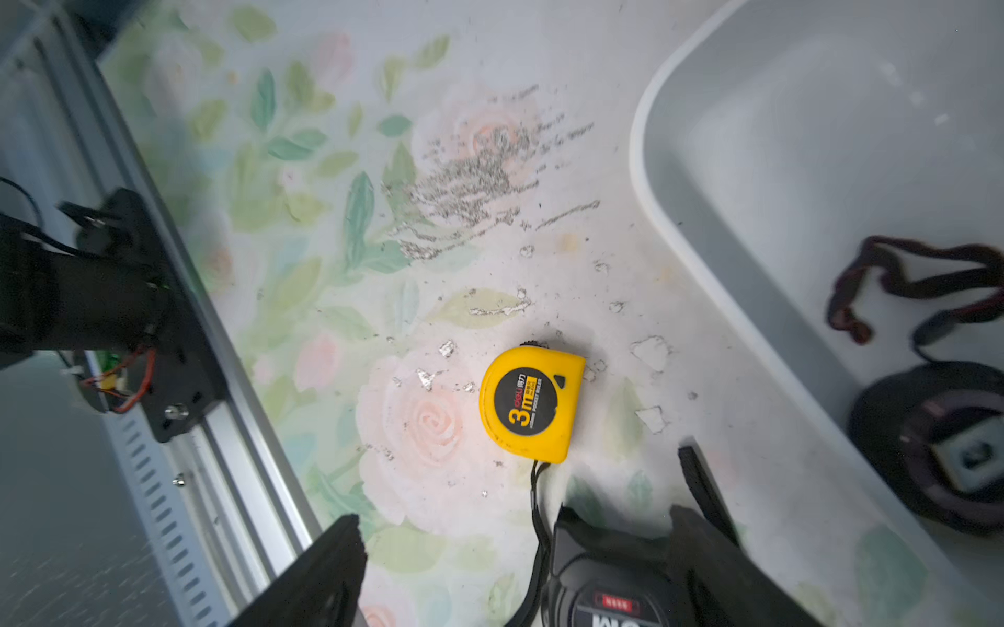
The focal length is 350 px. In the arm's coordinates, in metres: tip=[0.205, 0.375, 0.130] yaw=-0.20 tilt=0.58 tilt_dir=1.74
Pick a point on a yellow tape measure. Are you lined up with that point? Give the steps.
Yellow tape measure: pixel (531, 404)
Going straight down, the gripper lands at: (550, 441)
Gap right in the image ≈ -0.010 m
Gap up in the image ≈ 0.018 m
Image right, in the arm's axes = (cos(yaw), sin(yaw)) = (cos(-0.20), sin(-0.20)) = (0.980, -0.199)
Image up, in the arm's axes = (-sin(yaw), cos(yaw)) = (0.199, 0.980)
Move = gap right · image right + gap up · image up = -0.010 · (0.980, -0.199) + 0.018 · (0.199, 0.980) = (-0.006, 0.020) m
New position = tip + move = (0.205, 0.375) + (-0.006, 0.020) = (0.199, 0.395) m
Length of the move = √((-0.006)² + 0.020²) = 0.021 m
Lined up (within 0.02 m)? 0.021 ≥ 0.02, so no
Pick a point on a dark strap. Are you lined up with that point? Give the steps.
Dark strap: pixel (913, 282)
Going straight down, the gripper lands at: (550, 441)
Gap right in the image ≈ 0.178 m
Gap up in the image ≈ 0.078 m
Image right, in the arm's axes = (cos(yaw), sin(yaw)) = (cos(-0.20), sin(-0.20)) = (0.980, -0.199)
Image up, in the arm's axes = (-sin(yaw), cos(yaw)) = (0.199, 0.980)
Move = gap right · image right + gap up · image up = 0.178 · (0.980, -0.199) + 0.078 · (0.199, 0.980) = (0.190, 0.041) m
New position = tip + move = (0.205, 0.375) + (0.190, 0.041) = (0.395, 0.416) m
Length of the move = √(0.190² + 0.041²) = 0.194 m
Lined up (within 0.02 m)? 0.194 ≥ 0.02, so no
